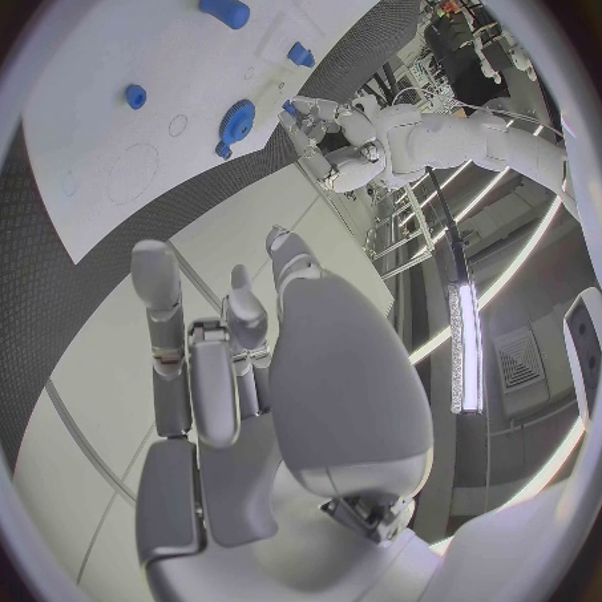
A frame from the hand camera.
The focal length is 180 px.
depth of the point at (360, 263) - 1.19 metres
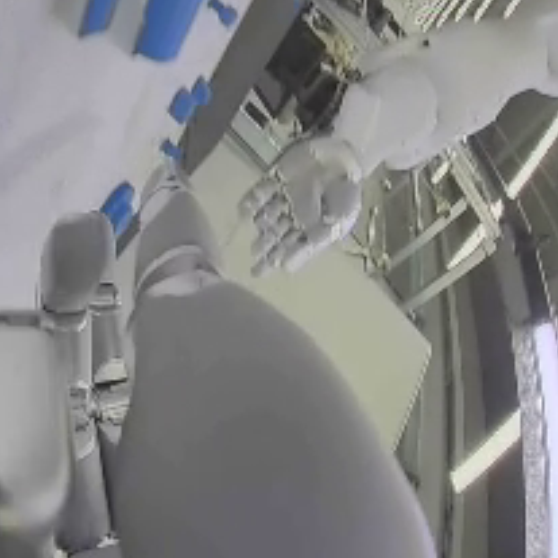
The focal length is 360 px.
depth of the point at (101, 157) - 0.24 metres
